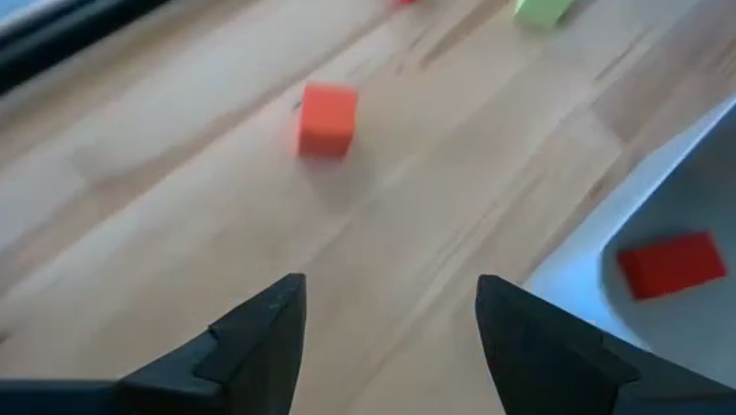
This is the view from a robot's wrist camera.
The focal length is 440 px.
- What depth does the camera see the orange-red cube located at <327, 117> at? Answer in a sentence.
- The distance between the lens and the orange-red cube located at <327, 117> is 24.1 centimeters.
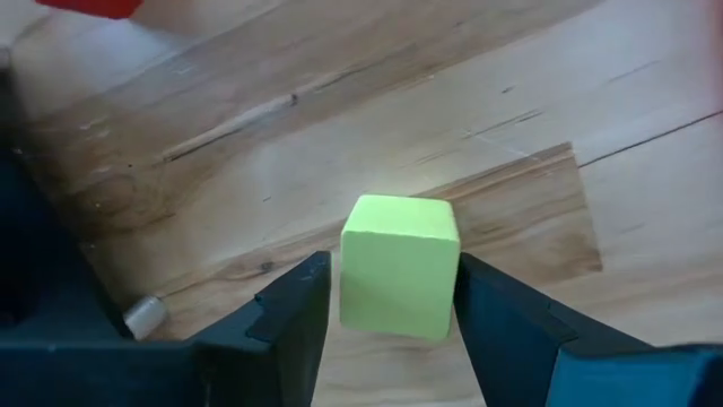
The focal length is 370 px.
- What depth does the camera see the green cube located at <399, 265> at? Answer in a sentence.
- The distance between the lens and the green cube located at <399, 265> is 9.1 centimeters.
